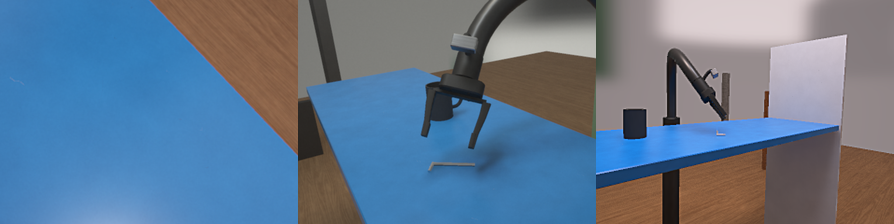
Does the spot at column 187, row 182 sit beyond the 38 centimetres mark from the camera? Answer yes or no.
no
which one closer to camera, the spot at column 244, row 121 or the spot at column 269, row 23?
the spot at column 244, row 121
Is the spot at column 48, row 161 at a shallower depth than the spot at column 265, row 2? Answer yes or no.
yes
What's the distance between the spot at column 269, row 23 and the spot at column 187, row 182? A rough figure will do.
176 centimetres
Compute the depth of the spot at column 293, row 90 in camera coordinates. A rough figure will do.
165 centimetres
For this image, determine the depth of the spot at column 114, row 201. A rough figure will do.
23 centimetres
